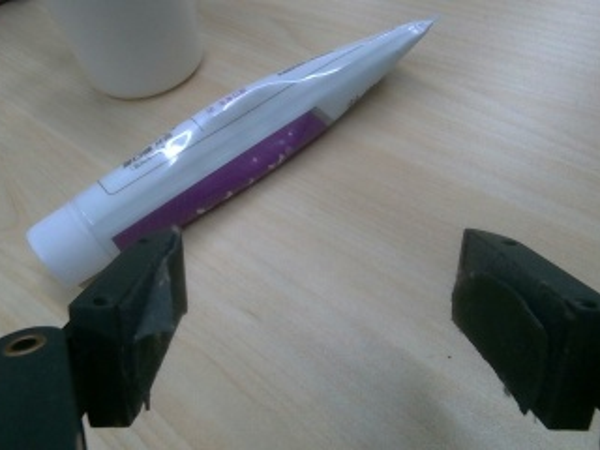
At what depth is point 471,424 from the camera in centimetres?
12.0

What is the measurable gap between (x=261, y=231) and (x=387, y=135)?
7.6 centimetres

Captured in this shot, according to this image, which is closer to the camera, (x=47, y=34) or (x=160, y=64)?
(x=160, y=64)

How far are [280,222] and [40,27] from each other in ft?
0.852

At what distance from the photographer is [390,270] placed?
0.495 ft

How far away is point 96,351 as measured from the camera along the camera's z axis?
0.066 metres

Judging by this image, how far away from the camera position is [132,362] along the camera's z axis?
0.224 ft

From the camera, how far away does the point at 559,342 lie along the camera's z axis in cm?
6.6

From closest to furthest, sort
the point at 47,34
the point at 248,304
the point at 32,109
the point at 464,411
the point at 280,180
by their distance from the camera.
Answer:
the point at 464,411
the point at 248,304
the point at 280,180
the point at 32,109
the point at 47,34

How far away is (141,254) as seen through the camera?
0.277ft

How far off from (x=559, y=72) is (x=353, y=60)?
0.110m

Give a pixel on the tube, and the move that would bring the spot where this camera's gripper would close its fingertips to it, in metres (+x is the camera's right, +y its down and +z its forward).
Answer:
[242,141], offset (-0.027, -0.043, 0.054)

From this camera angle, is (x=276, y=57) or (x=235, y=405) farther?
(x=276, y=57)

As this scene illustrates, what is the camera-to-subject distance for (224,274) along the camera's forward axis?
6.09 inches

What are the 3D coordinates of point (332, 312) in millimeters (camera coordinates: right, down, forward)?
(11, 31, 143)

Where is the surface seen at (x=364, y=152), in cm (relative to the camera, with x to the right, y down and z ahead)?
(2.9, -3.3, 18.6)

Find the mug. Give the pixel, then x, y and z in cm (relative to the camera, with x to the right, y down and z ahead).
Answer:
(134, 36), at (-8.1, -9.2, 19.5)

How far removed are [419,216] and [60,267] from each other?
13.4 cm

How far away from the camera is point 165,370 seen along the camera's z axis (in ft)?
0.441
